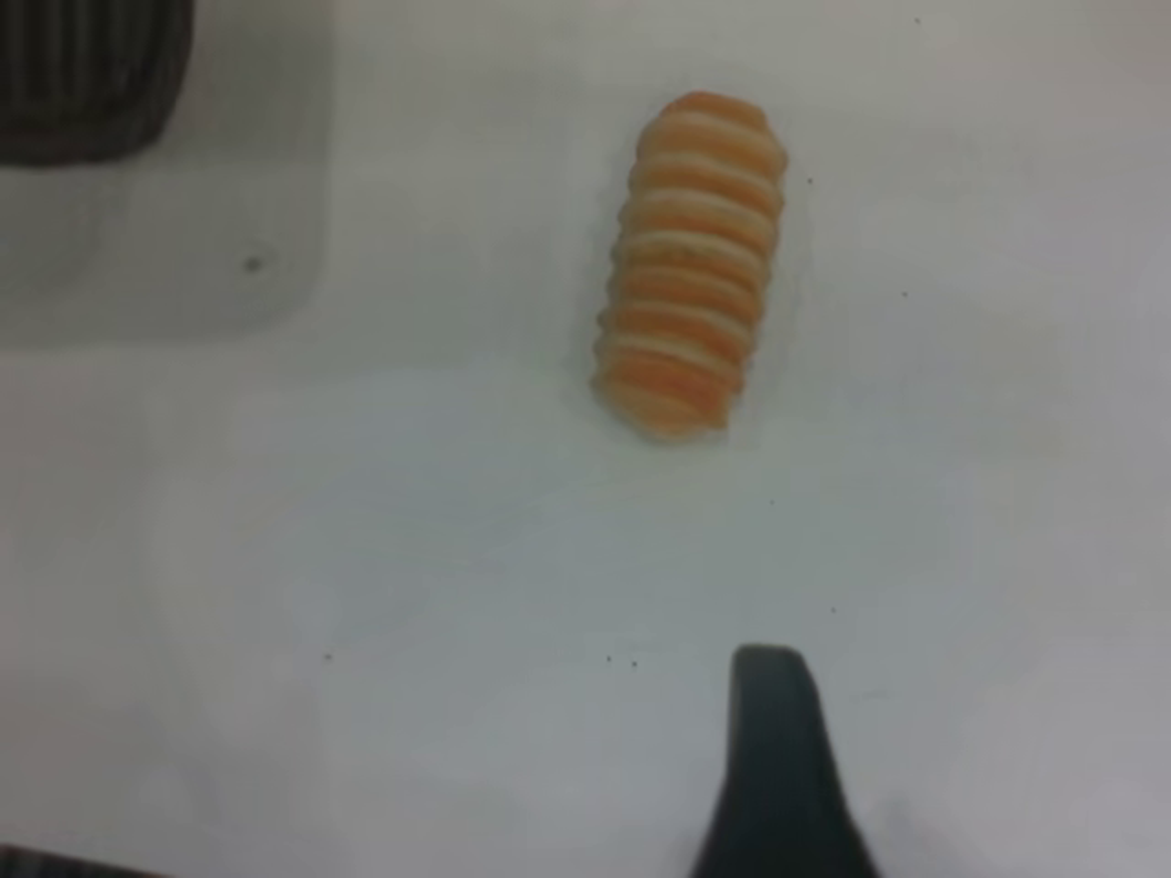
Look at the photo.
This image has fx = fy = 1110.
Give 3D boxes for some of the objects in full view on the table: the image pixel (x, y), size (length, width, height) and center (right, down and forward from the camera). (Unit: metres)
1. orange ridged bread roll: [698, 244]; [0.141, 0.060, 0.042]; [0.043, -0.068, 0.451] m

